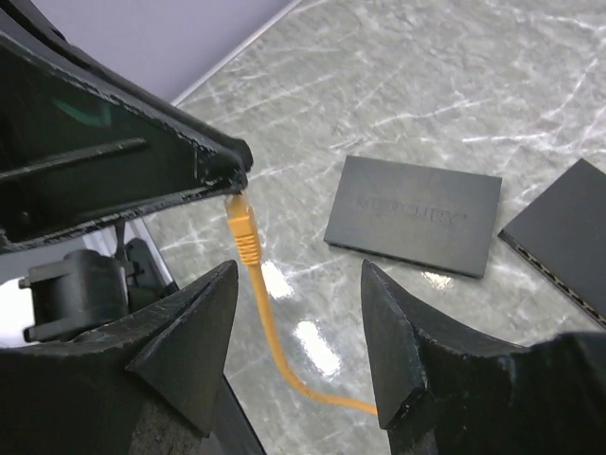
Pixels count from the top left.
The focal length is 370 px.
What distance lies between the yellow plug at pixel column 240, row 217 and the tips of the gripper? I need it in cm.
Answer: 3.1 centimeters.
